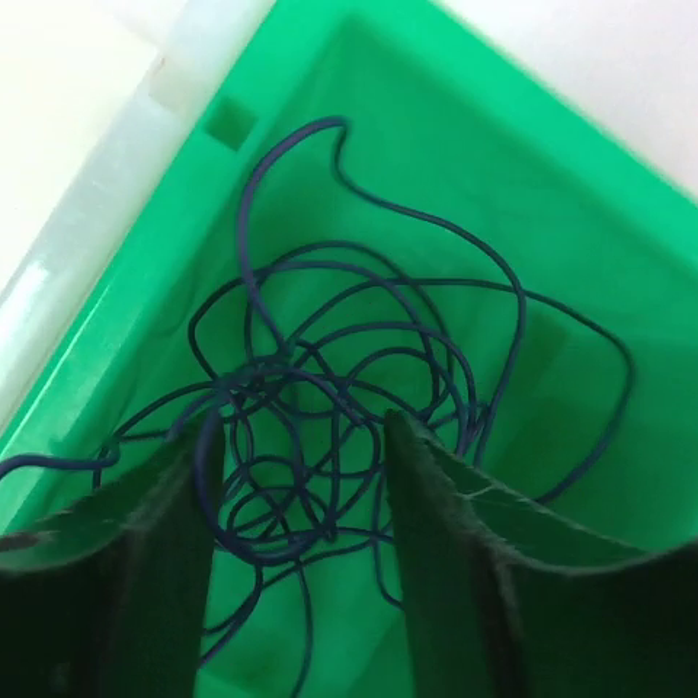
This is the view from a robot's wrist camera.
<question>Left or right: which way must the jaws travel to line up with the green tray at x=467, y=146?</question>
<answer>Right.</answer>
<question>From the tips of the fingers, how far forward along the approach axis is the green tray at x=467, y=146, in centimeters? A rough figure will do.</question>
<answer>The green tray at x=467, y=146: 2 cm.</answer>
